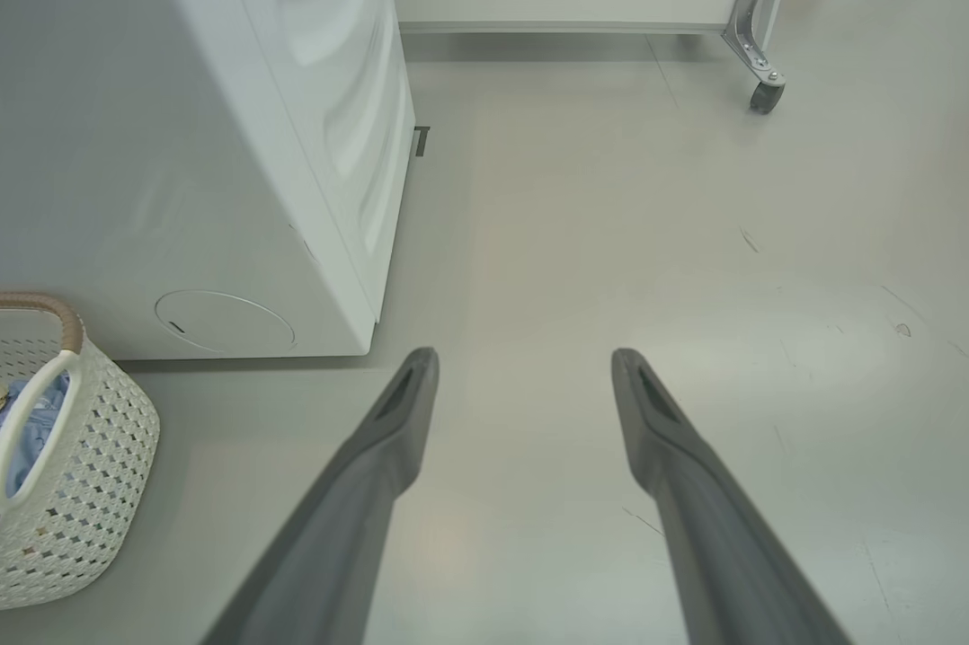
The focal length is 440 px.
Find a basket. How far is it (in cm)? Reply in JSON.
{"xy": [33, 549], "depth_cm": 27.2}
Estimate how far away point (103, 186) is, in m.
0.26
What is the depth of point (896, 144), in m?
0.66
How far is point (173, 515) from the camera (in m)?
0.38
